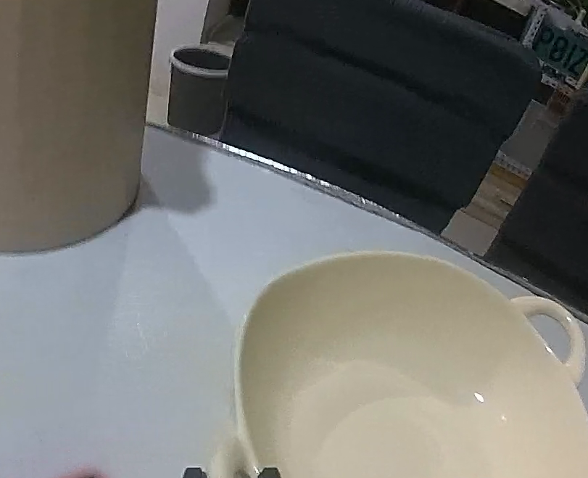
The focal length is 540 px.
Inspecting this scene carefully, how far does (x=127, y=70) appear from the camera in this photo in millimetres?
268

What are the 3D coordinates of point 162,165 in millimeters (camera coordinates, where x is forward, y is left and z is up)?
(393, 96, 57)

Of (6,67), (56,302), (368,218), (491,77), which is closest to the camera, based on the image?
(6,67)

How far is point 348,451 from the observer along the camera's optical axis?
0.244m

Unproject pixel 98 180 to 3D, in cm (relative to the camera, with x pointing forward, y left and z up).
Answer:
(29.5, 11.0, 3.6)

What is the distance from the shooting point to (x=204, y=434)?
0.242 m

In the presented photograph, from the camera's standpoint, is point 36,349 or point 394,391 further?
point 394,391

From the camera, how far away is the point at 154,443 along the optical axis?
0.230 m

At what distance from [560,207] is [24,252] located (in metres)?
0.685

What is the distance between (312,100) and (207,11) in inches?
51.86

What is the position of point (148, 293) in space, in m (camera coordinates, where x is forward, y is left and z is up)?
(0.298, 0.082, -0.030)

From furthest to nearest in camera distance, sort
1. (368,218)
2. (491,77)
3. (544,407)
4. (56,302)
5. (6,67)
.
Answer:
(491,77)
(368,218)
(56,302)
(544,407)
(6,67)

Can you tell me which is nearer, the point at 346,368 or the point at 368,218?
the point at 346,368

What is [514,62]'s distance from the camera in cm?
63.6

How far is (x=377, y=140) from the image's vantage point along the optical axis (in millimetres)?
758

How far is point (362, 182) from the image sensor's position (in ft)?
2.630

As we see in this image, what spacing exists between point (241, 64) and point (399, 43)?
0.229m

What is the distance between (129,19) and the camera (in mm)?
248

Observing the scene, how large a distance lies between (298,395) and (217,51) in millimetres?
1742

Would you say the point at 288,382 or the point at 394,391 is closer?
the point at 288,382

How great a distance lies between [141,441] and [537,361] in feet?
0.670

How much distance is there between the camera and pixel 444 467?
9.75 inches

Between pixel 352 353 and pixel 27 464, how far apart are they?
0.170m
